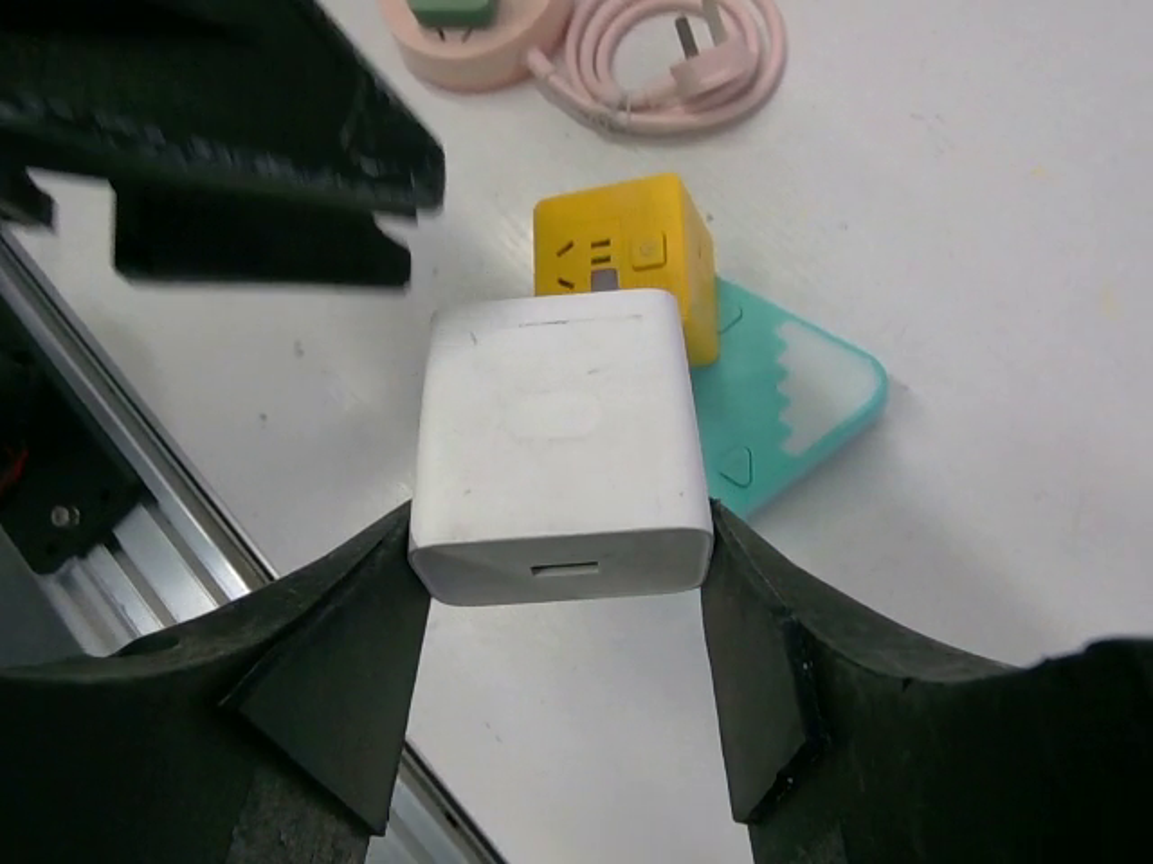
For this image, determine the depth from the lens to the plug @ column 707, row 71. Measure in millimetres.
around 325 mm
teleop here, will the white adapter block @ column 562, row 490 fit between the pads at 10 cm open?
yep
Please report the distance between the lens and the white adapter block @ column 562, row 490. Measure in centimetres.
around 12.3 cm
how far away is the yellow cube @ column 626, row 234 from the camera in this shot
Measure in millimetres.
around 259 mm
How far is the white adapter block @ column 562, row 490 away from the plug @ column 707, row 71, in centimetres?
around 27.4 cm
